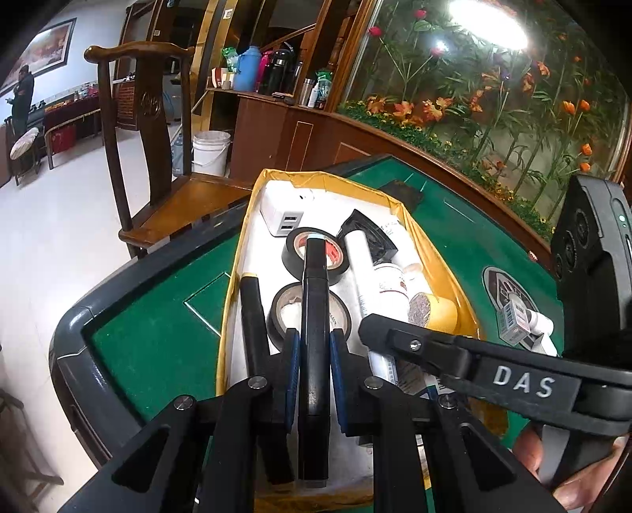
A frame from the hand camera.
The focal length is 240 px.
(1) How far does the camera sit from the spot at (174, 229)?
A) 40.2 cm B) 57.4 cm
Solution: B
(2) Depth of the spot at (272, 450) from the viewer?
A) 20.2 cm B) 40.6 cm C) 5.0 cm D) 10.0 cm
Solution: D
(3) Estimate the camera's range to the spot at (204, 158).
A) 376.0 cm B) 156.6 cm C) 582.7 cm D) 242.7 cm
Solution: B
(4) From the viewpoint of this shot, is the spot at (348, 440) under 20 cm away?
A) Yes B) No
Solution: A
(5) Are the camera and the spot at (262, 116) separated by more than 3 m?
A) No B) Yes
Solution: A
